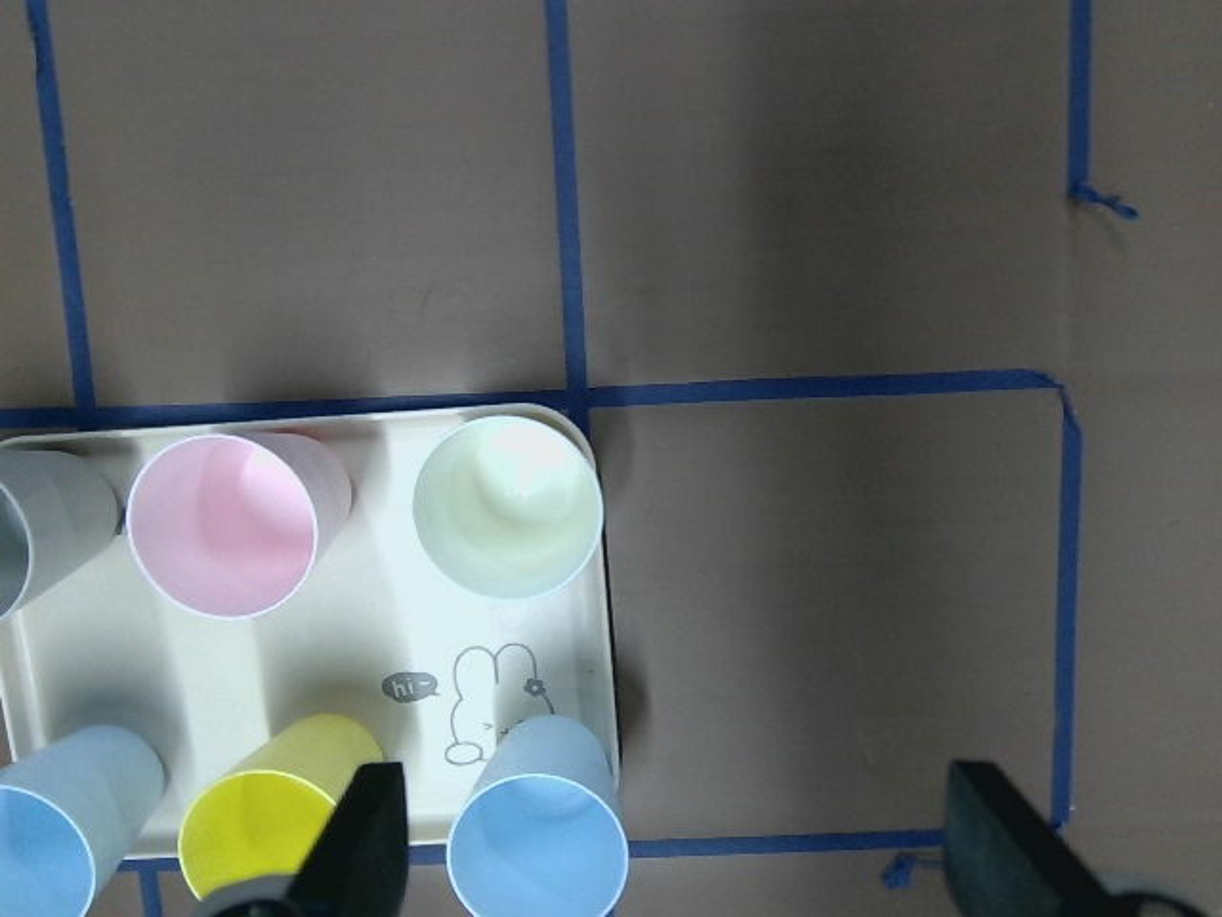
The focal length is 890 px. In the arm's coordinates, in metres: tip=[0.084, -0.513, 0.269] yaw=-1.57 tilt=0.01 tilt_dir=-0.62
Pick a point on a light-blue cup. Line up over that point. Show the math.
Light-blue cup: pixel (537, 849)
Spot straight below the gripper: (642, 517)
Error right in the picture ≈ -0.054 m
Error up in the picture ≈ -0.157 m
Picture right, in the arm's axes = (cos(yaw), sin(yaw)) = (cos(-1.57), sin(-1.57)) = (0.001, -1.000)
Picture up, in the arm's axes = (-sin(yaw), cos(yaw)) = (1.000, 0.001)
Move = error right * picture right + error up * picture up = -0.054 * (0.001, -1.000) + (-0.157) * (1.000, 0.001) = (-0.157, 0.054) m
New position = tip + move = (0.084, -0.513) + (-0.157, 0.054) = (-0.073, -0.459) m
Distance to move = sqrt((-0.157)^2 + 0.054^2) = 0.166 m
Lined up already (within 0.02 m)? 0.166 >= 0.02, so no
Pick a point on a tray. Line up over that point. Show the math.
Tray: pixel (384, 644)
Spot straight below the gripper: (642, 517)
Error right in the picture ≈ -0.131 m
Error up in the picture ≈ -0.062 m
Picture right, in the arm's axes = (cos(yaw), sin(yaw)) = (cos(-1.57), sin(-1.57)) = (0.001, -1.000)
Picture up, in the arm's axes = (-sin(yaw), cos(yaw)) = (1.000, 0.001)
Move = error right * picture right + error up * picture up = -0.131 * (0.001, -1.000) + (-0.062) * (1.000, 0.001) = (-0.062, 0.131) m
New position = tip + move = (0.084, -0.513) + (-0.062, 0.131) = (0.022, -0.382) m
Distance to move = sqrt((-0.062)^2 + 0.131^2) = 0.145 m
Lined up already (within 0.02 m)? 0.145 >= 0.02, so no
